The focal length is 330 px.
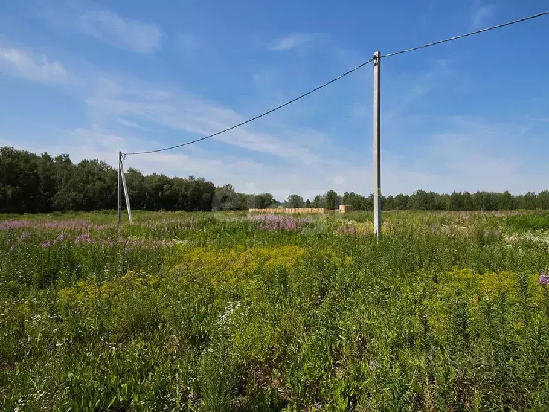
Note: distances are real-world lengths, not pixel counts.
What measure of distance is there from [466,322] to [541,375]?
71cm

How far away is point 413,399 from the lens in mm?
2379

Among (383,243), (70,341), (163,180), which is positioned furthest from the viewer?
(163,180)

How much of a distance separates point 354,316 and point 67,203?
50.5 metres

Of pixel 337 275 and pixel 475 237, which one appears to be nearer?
pixel 337 275

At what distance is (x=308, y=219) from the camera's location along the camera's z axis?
43.4 feet

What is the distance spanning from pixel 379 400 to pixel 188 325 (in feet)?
7.58

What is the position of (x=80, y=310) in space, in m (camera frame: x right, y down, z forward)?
(-2.78, 1.51, 4.79)

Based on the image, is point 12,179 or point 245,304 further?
point 12,179

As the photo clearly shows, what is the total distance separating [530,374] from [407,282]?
2702 mm

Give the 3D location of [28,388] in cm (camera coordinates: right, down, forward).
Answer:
(-212, 158, 288)

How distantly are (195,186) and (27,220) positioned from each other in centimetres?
4677

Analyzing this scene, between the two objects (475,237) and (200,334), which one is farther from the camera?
(475,237)

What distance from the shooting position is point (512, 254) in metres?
6.38

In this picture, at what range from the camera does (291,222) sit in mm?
12352

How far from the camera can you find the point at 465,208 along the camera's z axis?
55.0 metres

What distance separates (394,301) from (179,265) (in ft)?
15.7

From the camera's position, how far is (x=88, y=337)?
4013 millimetres

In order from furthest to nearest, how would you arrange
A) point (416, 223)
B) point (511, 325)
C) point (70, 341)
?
point (416, 223) > point (70, 341) > point (511, 325)

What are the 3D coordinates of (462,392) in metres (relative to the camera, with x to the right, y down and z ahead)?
(1.37, 1.37, 2.40)

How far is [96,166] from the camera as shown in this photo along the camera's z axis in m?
58.7

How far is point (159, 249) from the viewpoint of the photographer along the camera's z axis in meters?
9.08

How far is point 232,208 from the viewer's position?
56.0 m
